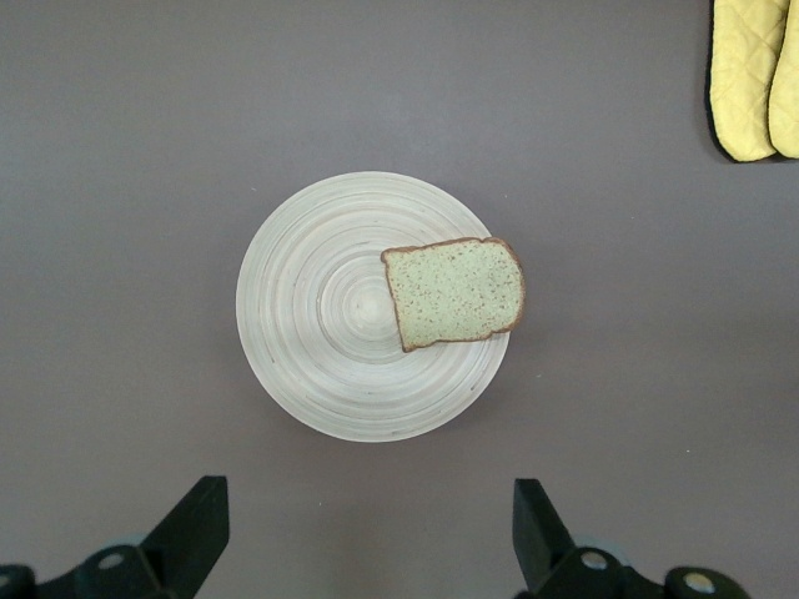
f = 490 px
Does the bread measure less than 2 in from side to side?
Answer:
no
Tell me the distance between the plate @ (325, 312) and the bread @ (455, 291). Measure in inches.
Answer:
5.9
How much distance separates the camera from the bread? Measure in inches.
Answer:
20.1
